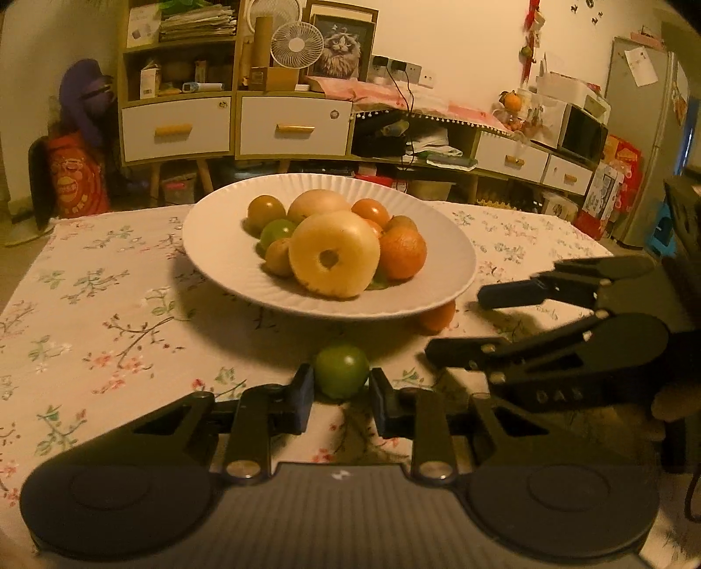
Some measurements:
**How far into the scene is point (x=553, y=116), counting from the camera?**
It's 116.2 centimetres away.

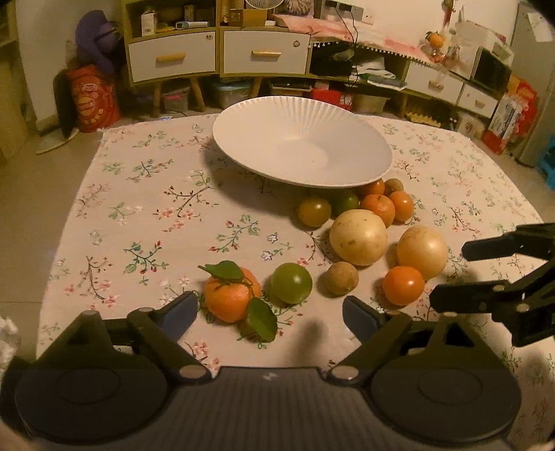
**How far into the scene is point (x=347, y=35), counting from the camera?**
It's 85.9 centimetres away.

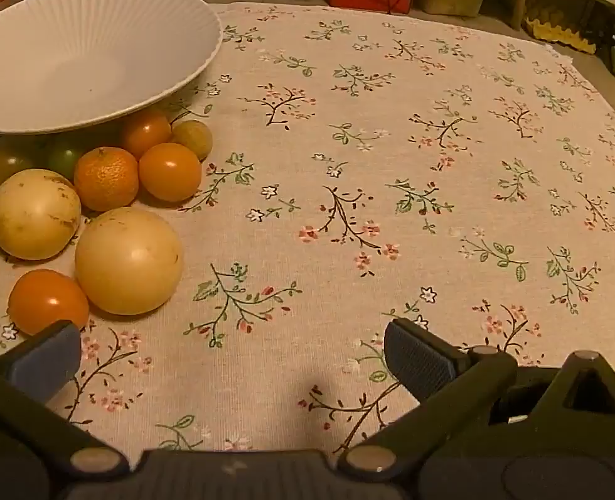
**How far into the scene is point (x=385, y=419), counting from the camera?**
It's 19.4 centimetres away.

